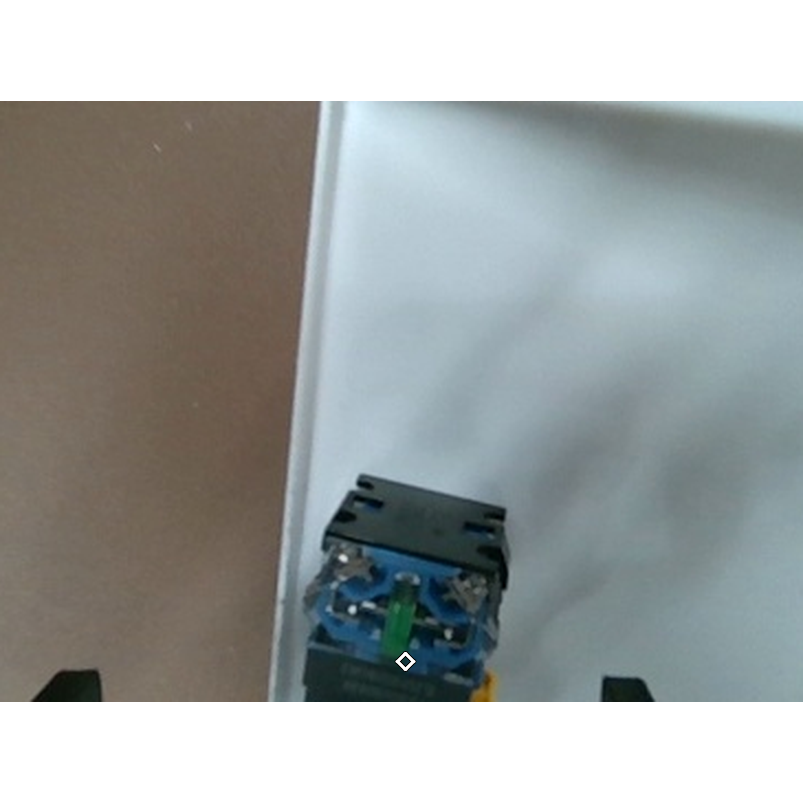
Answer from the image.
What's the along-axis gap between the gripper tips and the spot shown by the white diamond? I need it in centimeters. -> about 1.7 cm
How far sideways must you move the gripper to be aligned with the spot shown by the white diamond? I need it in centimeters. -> right 0.9 cm
